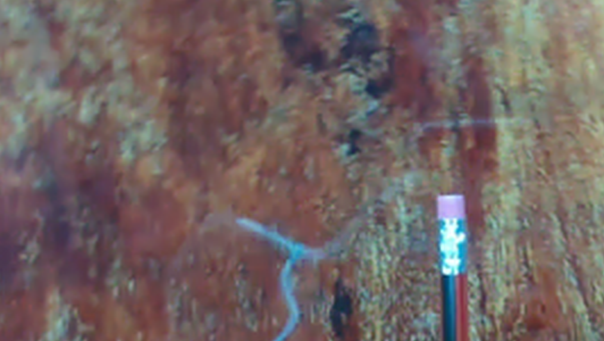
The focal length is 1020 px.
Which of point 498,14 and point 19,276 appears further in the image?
point 19,276

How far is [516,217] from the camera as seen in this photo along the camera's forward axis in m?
0.328

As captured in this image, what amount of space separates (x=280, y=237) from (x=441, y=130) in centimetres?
6.3

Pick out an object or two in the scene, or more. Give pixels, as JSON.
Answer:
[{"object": "pencil", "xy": [450, 314]}]

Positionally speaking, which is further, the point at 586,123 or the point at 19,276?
the point at 19,276

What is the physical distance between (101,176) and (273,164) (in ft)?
0.180

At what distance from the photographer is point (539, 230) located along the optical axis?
327 millimetres

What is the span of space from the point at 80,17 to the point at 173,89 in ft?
0.121

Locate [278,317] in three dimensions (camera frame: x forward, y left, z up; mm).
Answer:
(339, 7, -48)

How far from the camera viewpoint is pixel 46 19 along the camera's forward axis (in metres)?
0.345

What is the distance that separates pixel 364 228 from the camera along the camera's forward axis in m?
0.335

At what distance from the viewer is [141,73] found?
1.120ft

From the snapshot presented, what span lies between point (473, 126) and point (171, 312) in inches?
4.50

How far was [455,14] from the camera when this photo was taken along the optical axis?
32.8 centimetres

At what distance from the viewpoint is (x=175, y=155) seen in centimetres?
34.1

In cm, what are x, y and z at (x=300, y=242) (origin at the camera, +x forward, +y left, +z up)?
(33.7, 0.0, -2.3)

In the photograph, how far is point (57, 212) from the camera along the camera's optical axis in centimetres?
34.6
